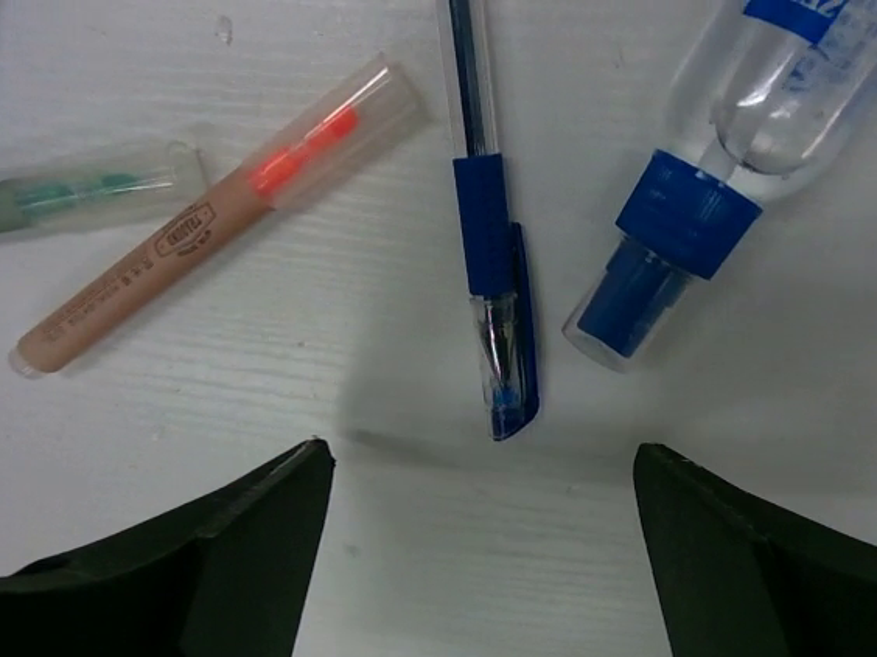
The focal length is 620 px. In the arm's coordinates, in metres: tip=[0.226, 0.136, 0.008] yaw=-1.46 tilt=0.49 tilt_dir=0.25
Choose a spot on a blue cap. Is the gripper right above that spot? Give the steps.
Blue cap: pixel (688, 202)
Where the gripper would land: (482, 443)
Offset right in the picture: about 0.039 m
Offset up in the picture: about 0.062 m
Picture right, in the arm's axes = (cos(yaw), sin(yaw)) = (cos(-1.46), sin(-1.46)) = (0.111, -0.994)
Picture up, in the arm's axes = (-sin(yaw), cos(yaw)) = (0.994, 0.111)
Move = offset right * picture right + offset up * picture up = 0.039 * (0.111, -0.994) + 0.062 * (0.994, 0.111) = (0.066, -0.032) m
New position = tip + move = (0.226, 0.136) + (0.066, -0.032) = (0.292, 0.104) m
Length of the move = sqrt(0.066^2 + (-0.032)^2) = 0.073 m
Lined up (within 0.02 m)? 0.073 >= 0.02, so no
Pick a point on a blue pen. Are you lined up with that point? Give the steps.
Blue pen: pixel (493, 264)
Where the gripper would land: (482, 443)
Offset right in the picture: about 0.003 m
Offset up in the picture: about 0.047 m
Picture right, in the arm's axes = (cos(yaw), sin(yaw)) = (cos(-1.46), sin(-1.46)) = (0.111, -0.994)
Picture up, in the arm's axes = (-sin(yaw), cos(yaw)) = (0.994, 0.111)
Move = offset right * picture right + offset up * picture up = 0.003 * (0.111, -0.994) + 0.047 * (0.994, 0.111) = (0.047, 0.002) m
New position = tip + move = (0.226, 0.136) + (0.047, 0.002) = (0.273, 0.138) m
Length of the move = sqrt(0.047^2 + 0.002^2) = 0.047 m
Lined up (within 0.02 m)? 0.047 >= 0.02, so no
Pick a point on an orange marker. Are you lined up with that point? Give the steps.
Orange marker: pixel (206, 233)
Where the gripper would land: (482, 443)
Offset right in the picture: about -0.062 m
Offset up in the picture: about 0.053 m
Picture right, in the arm's axes = (cos(yaw), sin(yaw)) = (cos(-1.46), sin(-1.46)) = (0.111, -0.994)
Picture up, in the arm's axes = (-sin(yaw), cos(yaw)) = (0.994, 0.111)
Move = offset right * picture right + offset up * picture up = -0.062 * (0.111, -0.994) + 0.053 * (0.994, 0.111) = (0.046, 0.068) m
New position = tip + move = (0.226, 0.136) + (0.046, 0.068) = (0.272, 0.204) m
Length of the move = sqrt(0.046^2 + 0.068^2) = 0.082 m
Lined up (within 0.02 m)? 0.082 >= 0.02, so no
